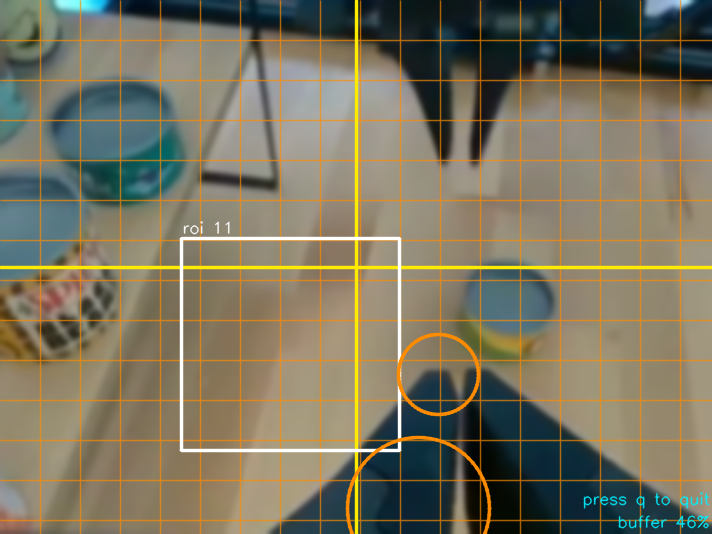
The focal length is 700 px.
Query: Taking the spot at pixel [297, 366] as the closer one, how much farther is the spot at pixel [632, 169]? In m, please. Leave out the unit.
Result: 0.114
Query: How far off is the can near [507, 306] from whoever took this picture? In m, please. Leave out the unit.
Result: 0.471
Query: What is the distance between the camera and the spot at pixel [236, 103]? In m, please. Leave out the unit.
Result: 0.652
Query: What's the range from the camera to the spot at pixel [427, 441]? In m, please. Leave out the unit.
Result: 0.078
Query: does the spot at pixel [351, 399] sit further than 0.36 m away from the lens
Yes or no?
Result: yes
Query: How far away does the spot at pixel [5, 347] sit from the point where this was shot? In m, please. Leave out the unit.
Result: 0.306
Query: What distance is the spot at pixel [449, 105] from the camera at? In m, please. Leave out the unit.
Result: 0.400
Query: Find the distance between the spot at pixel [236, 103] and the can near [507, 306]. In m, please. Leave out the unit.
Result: 0.330
